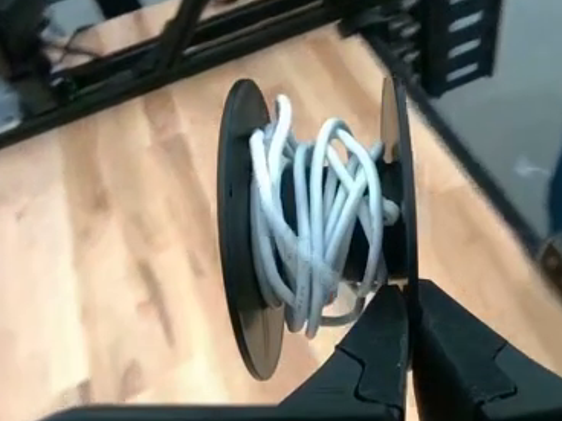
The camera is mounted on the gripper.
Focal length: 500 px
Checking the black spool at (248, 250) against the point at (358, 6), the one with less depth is the black spool at (248, 250).
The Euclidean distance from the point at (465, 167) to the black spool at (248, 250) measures 14.9 inches.
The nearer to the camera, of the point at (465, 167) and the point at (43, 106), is the point at (465, 167).
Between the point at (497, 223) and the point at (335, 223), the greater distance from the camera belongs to the point at (497, 223).
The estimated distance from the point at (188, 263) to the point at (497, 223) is 11.0 inches.
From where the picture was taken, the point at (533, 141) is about 50.2 inches away.
